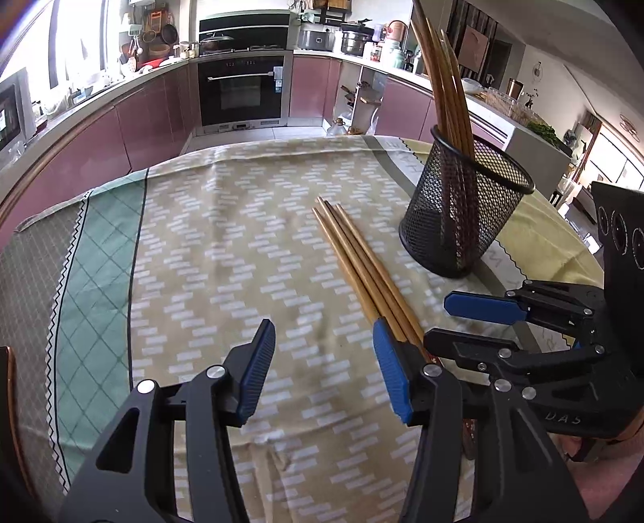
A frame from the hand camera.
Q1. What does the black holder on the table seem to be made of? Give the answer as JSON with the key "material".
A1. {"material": "metal mesh"}

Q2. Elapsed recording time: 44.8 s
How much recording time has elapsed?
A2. 44.8 s

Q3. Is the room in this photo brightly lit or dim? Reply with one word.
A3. Bright

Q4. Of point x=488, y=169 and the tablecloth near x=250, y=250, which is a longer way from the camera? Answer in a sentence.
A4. From the camera's viewpoint, the farther of point x=488, y=169 and the tablecloth near x=250, y=250 is the tablecloth near x=250, y=250.

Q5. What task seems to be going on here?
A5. Putting chopsticks into a holder

